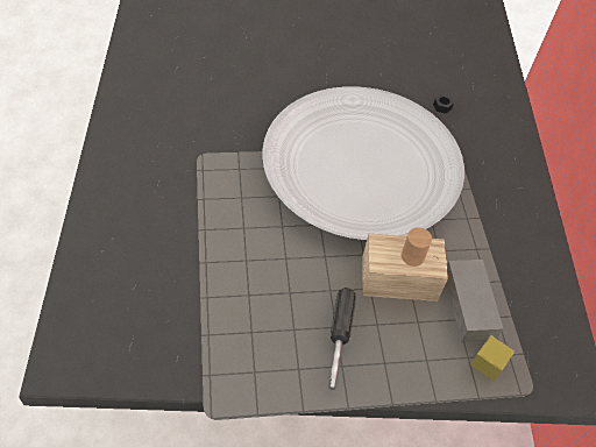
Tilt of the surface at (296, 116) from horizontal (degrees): 30
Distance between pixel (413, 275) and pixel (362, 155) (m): 0.240
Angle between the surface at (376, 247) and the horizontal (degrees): 0
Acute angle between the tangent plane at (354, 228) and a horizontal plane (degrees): 27
